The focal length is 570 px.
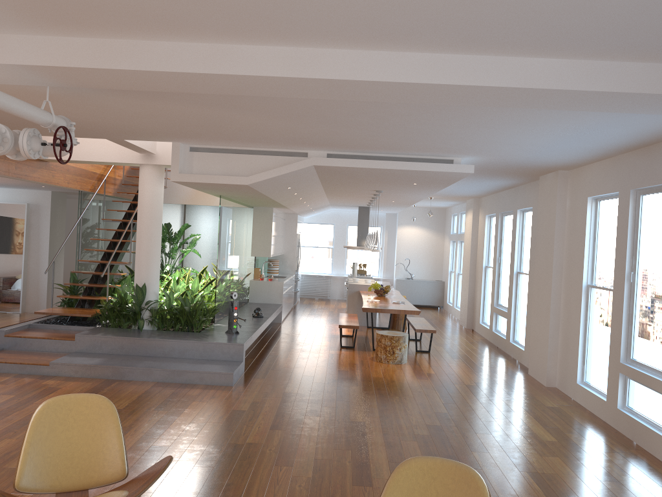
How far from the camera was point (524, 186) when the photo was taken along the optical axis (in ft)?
29.1

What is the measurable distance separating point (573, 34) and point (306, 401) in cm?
434

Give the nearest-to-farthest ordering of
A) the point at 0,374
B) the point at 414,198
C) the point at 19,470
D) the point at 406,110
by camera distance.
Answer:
1. the point at 19,470
2. the point at 406,110
3. the point at 0,374
4. the point at 414,198

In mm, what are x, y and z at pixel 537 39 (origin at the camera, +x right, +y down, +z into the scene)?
(1079, -1089, 2995)

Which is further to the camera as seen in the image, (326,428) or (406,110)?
(326,428)

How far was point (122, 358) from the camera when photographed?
6865 mm

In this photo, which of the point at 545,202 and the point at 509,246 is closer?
the point at 545,202

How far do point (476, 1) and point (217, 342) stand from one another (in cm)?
539

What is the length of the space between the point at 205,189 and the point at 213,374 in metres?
2.43

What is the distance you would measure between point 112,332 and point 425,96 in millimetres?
5430

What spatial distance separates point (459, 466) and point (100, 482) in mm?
1928

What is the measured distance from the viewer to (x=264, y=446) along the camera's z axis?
465 cm

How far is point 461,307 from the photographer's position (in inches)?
490

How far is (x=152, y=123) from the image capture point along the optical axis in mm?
5439

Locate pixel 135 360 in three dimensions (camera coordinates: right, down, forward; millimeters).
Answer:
(-2319, 1323, 6800)

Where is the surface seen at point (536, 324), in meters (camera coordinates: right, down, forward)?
(2.74, 1.01, 7.66)

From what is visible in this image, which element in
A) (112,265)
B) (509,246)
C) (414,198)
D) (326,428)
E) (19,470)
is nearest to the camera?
(19,470)

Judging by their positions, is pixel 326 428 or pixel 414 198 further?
pixel 414 198

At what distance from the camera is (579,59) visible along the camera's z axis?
10.7 feet

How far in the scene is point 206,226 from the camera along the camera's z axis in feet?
39.4

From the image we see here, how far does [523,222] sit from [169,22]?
7.31 meters

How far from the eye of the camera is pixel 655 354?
16.7 feet

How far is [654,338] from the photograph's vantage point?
5129 mm
